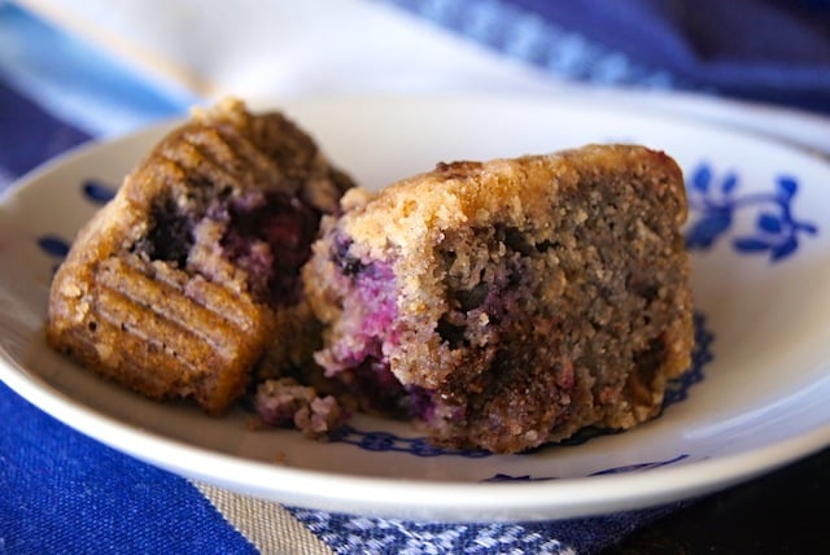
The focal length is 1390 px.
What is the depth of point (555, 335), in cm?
22.1
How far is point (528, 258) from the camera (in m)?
0.22
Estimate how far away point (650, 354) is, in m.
0.23
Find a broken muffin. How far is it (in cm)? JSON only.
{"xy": [510, 297], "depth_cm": 21.7}
